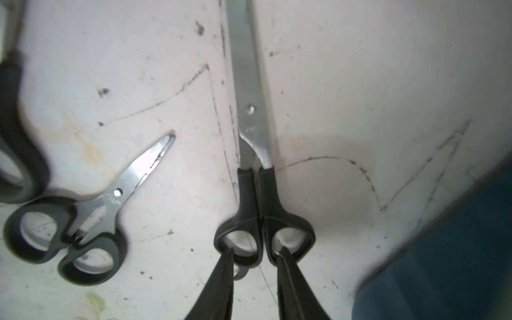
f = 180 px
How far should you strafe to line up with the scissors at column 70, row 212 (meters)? 0.09 meters left to line up with the scissors at column 70, row 212.
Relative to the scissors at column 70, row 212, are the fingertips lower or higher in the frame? In the frame, the fingertips appear lower than the scissors at column 70, row 212.
